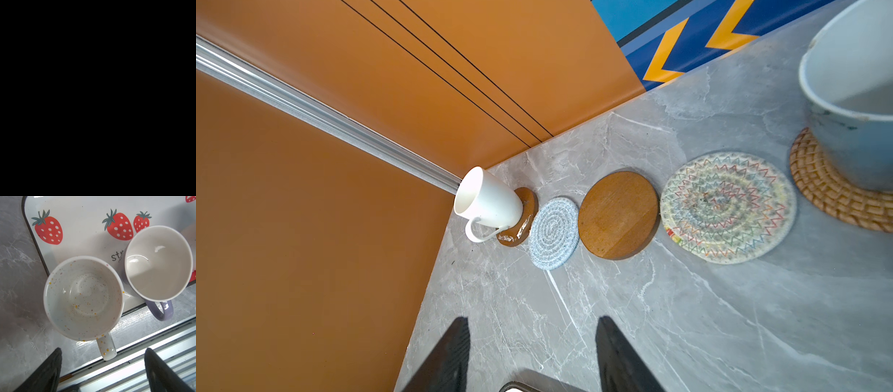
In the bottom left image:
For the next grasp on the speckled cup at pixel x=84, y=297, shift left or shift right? Looks like left.
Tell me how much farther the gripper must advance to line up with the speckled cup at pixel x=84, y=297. The speckled cup at pixel x=84, y=297 is 4.7 inches ahead.
